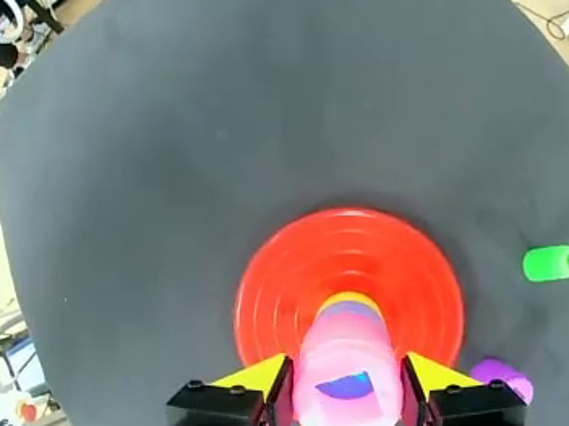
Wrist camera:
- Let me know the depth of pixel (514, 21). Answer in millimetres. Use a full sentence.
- The range from the camera to pixel (514, 21) is 270mm.
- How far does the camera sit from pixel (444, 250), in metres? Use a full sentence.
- The estimated depth of pixel (444, 250) from the camera is 0.24m.
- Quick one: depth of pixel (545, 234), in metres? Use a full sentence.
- In this image, the depth of pixel (545, 234) is roughly 0.23m.
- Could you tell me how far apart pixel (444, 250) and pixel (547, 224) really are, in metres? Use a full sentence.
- The straight-line distance between pixel (444, 250) and pixel (547, 224) is 0.10m.
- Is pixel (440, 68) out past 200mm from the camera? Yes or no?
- Yes
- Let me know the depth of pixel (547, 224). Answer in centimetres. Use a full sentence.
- The z-distance from the camera to pixel (547, 224) is 23cm.
